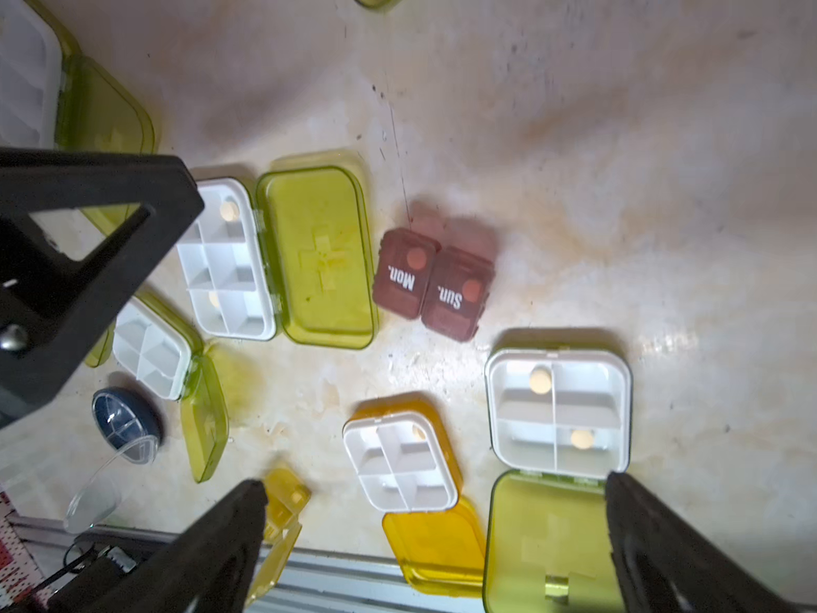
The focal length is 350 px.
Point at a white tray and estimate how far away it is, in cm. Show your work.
Pixel: (561, 432)
Opposite edges: (489, 412), (629, 415)
Apparent size = sqrt((629 - 489)**2 + (415 - 412)**2) = 140 px
Actual size ~ 6.8 cm
Distance from the camera = focal length * actual size / apparent size = 350 * 6.8 / 140 = 17.0 cm
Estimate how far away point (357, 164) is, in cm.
19.2
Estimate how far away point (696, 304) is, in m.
0.16
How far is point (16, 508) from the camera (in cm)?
53.2
